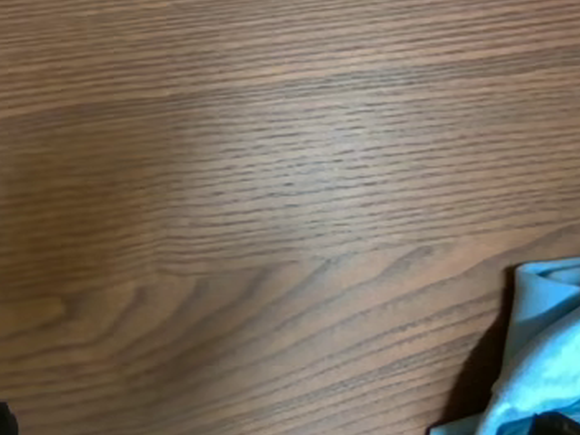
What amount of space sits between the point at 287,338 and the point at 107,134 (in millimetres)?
134

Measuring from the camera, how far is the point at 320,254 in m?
0.272

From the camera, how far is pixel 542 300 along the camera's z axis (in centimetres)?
27.1

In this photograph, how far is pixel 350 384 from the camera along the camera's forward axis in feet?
0.910

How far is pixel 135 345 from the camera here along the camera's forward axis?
0.860 feet

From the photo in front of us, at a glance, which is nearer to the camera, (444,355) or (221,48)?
(221,48)

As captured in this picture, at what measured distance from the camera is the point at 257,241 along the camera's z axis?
0.878 ft

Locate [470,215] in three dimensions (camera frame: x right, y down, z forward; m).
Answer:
(0.093, -0.001, 0.281)

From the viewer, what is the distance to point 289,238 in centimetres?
27.0

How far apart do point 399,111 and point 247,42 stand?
8.2cm

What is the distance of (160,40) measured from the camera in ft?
0.844

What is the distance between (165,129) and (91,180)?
0.043 metres

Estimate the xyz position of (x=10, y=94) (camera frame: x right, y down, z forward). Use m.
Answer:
(-0.132, -0.058, 0.250)

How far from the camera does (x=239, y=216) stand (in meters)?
0.266

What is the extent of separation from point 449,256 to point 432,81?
8.9 centimetres

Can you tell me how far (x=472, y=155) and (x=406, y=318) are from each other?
91mm

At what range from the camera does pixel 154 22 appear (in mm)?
256

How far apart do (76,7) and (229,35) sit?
7.3 cm

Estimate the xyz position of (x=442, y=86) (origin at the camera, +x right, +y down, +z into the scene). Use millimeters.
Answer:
(77, -66, 276)

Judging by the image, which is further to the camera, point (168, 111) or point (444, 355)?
point (444, 355)
